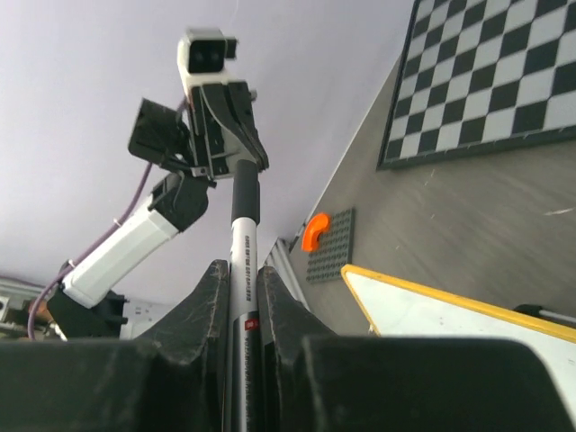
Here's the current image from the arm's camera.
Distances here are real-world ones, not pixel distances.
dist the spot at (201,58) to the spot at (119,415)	0.432 meters.
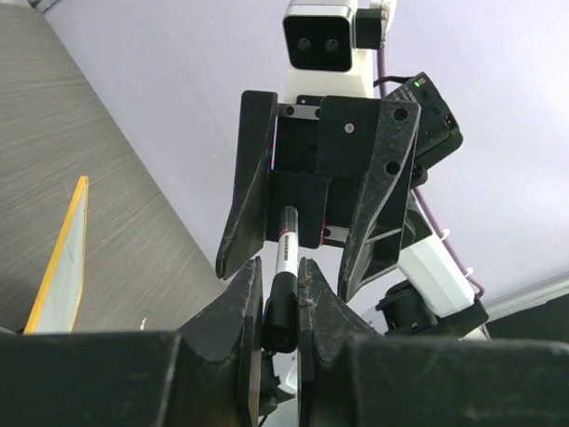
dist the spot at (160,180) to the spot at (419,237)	0.620 meters.
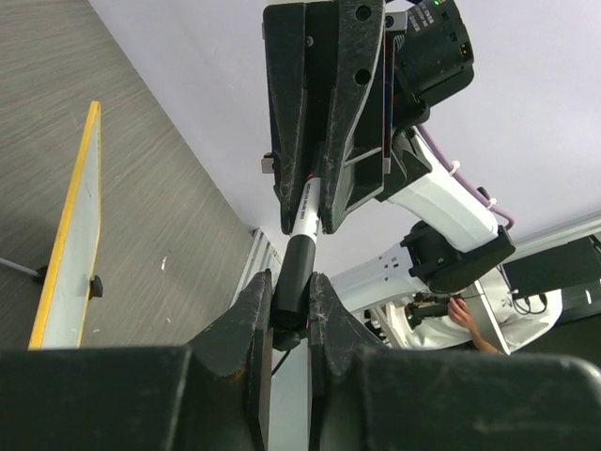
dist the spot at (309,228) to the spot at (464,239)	0.389 meters.
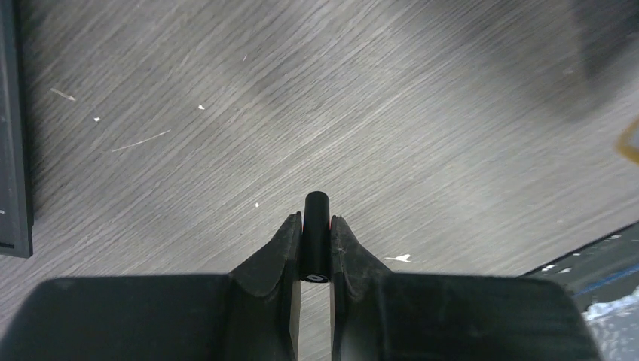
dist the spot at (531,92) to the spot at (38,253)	0.338 meters.
